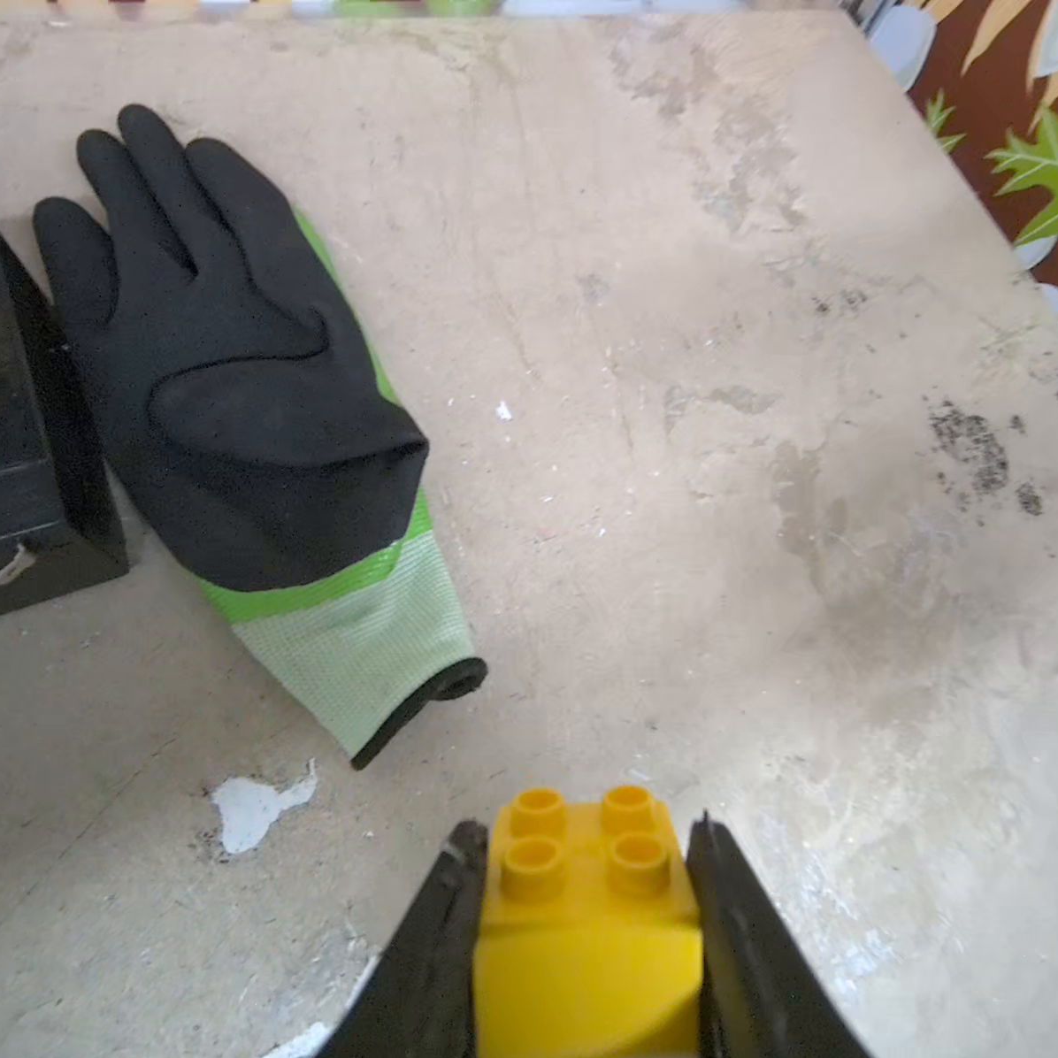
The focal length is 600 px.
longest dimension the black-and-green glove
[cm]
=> approximately 23.5 centimeters
